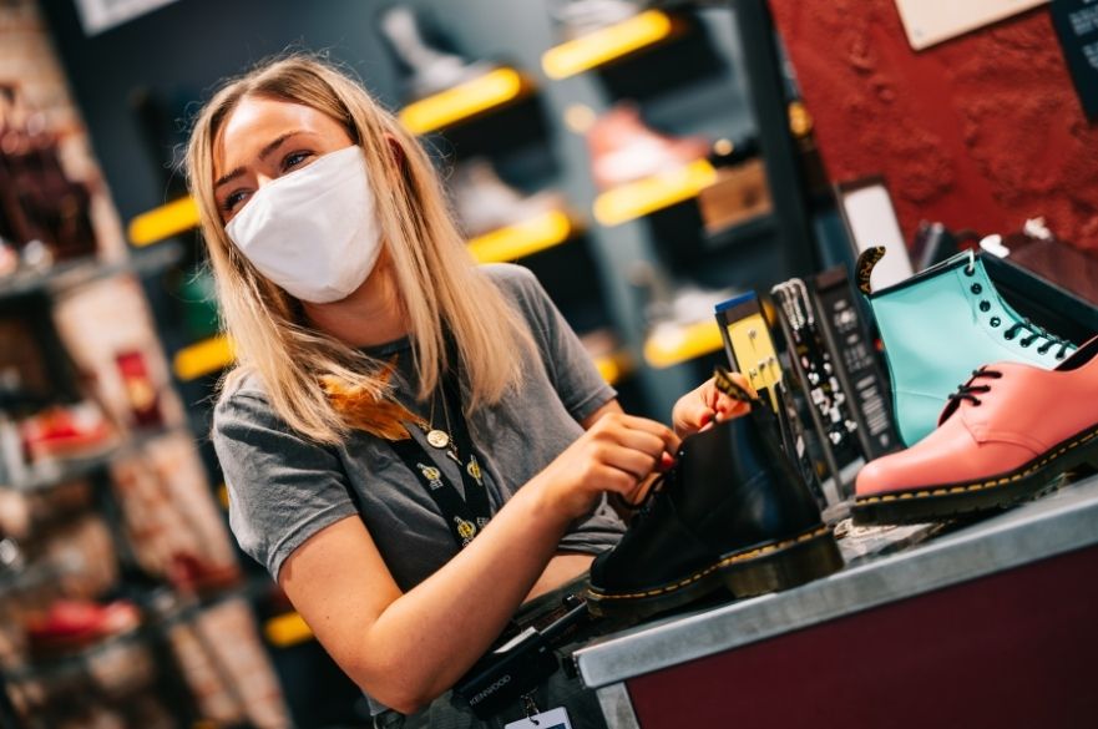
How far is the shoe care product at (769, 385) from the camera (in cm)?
144.0
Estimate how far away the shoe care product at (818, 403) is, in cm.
159.6
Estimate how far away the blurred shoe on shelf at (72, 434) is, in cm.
439.1
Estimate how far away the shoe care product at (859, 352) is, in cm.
165.6
